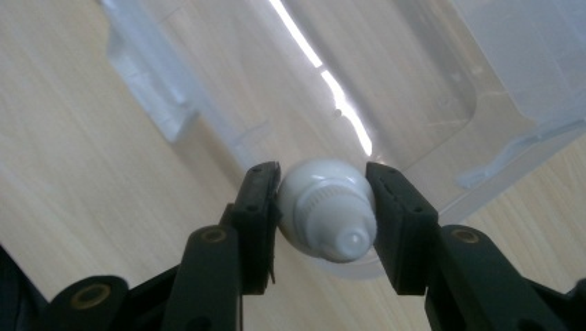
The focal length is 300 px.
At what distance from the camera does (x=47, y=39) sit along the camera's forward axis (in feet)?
0.77

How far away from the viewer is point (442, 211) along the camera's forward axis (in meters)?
0.26

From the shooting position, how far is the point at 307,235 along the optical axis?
0.08 m

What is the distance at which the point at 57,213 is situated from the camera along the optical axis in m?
0.24

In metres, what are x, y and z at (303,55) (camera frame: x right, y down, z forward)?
(0.010, -0.091, 0.245)

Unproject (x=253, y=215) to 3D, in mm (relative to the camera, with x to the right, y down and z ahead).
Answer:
(-9, 12, 75)

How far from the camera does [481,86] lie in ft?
0.84

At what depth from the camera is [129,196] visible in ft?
0.81

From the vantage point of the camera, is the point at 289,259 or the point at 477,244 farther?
the point at 289,259

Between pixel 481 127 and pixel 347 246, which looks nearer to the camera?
pixel 347 246

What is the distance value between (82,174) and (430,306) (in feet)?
0.88

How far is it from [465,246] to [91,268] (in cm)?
28.3

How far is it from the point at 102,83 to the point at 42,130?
0.06 m

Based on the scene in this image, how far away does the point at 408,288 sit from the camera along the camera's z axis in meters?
0.08

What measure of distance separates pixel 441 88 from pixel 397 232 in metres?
0.22

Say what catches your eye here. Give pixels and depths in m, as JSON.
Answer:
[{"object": "white tube", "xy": [325, 210], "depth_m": 0.076}]

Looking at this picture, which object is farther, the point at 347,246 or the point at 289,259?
the point at 289,259

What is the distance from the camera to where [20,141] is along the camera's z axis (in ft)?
0.78
